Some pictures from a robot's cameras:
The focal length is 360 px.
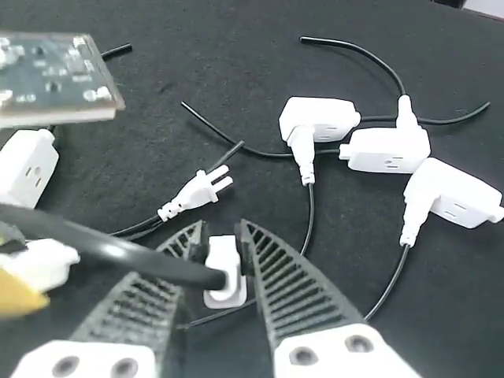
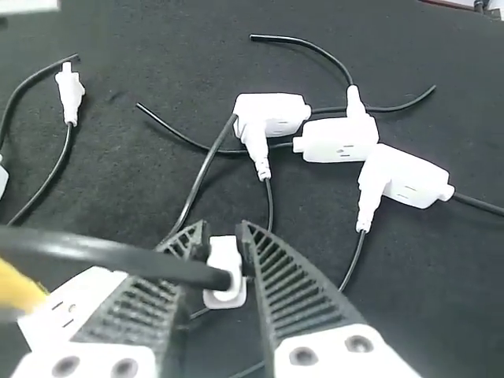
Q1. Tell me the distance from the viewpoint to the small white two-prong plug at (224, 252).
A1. In this image, the depth of the small white two-prong plug at (224, 252) is roughly 5.0 inches.

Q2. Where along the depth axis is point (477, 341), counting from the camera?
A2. The camera's distance to point (477, 341) comes out to 7.8 inches.

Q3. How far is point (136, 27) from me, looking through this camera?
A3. Point (136, 27) appears at a camera distance of 13.2 inches.

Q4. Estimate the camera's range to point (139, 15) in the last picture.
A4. The z-distance from the camera to point (139, 15) in the last picture is 13.6 inches.

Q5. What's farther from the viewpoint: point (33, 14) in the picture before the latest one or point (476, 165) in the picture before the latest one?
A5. Looking at point (33, 14) in the picture before the latest one and point (476, 165) in the picture before the latest one, the one further back is point (33, 14) in the picture before the latest one.

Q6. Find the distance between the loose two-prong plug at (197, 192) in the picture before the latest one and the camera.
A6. The camera is separated from the loose two-prong plug at (197, 192) in the picture before the latest one by 8.8 inches.

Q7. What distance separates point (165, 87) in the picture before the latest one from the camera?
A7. The photo places point (165, 87) in the picture before the latest one at a depth of 11.5 inches.

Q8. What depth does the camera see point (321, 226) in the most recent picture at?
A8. The depth of point (321, 226) in the most recent picture is 9.1 inches.

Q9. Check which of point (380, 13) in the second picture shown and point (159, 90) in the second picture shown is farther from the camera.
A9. From the camera's viewpoint, the farther of point (380, 13) in the second picture shown and point (159, 90) in the second picture shown is point (380, 13) in the second picture shown.

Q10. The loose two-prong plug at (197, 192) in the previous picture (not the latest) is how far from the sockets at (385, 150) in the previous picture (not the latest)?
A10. The sockets at (385, 150) in the previous picture (not the latest) and the loose two-prong plug at (197, 192) in the previous picture (not the latest) are 5.0 inches apart.

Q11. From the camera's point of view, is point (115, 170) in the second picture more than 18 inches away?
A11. Nope

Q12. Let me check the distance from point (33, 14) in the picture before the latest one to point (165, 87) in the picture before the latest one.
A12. A string stretched from point (33, 14) in the picture before the latest one to point (165, 87) in the picture before the latest one would measure 6.6 inches.

